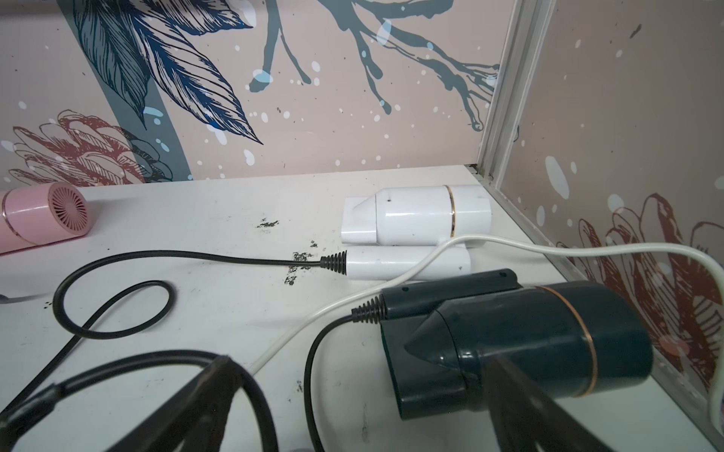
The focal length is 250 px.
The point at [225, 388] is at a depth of 89 mm.
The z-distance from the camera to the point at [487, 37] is 397 mm.
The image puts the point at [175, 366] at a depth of 205 mm.
